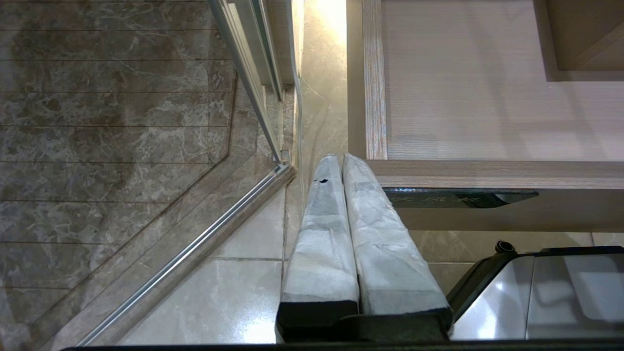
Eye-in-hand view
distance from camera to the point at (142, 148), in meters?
0.563

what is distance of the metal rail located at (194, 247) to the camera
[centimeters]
50.5

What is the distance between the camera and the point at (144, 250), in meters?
0.517

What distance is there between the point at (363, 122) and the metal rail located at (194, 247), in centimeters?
38.0

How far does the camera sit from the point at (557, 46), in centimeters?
35.9

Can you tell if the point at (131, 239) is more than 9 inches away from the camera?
Yes.

